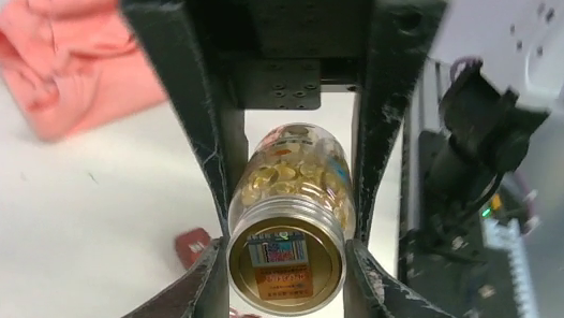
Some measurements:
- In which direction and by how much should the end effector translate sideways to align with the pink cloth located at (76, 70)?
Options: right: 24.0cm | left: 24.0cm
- left: 24.0cm
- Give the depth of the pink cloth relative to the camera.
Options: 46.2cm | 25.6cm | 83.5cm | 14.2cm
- 46.2cm
